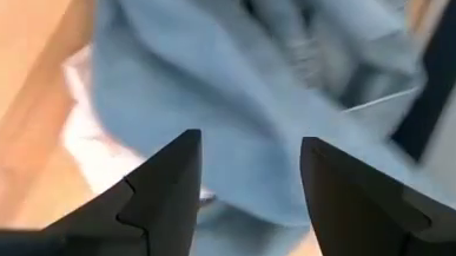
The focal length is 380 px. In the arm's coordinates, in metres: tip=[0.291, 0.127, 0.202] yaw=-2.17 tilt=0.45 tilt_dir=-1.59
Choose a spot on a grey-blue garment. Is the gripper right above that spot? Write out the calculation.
Grey-blue garment: at (277, 74)
Going straight down, the gripper lands at: (140, 93)
Offset right in the picture ~ 0.088 m
Offset up in the picture ~ 0.013 m
Picture right, in the arm's axes = (cos(yaw), sin(yaw)) = (cos(-2.17), sin(-2.17)) = (-0.564, -0.826)
Picture up, in the arm's axes = (-sin(yaw), cos(yaw)) = (0.826, -0.564)
Move = offset right * picture right + offset up * picture up = 0.088 * (-0.564, -0.826) + 0.013 * (0.826, -0.564) = (-0.039, -0.080) m
New position = tip + move = (0.291, 0.127) + (-0.039, -0.080) = (0.252, 0.047) m
Distance to move = sqrt((-0.039)**2 + (-0.080)**2) = 0.089 m
Lined up (within 0.02 m)? 0.089 >= 0.02, so no
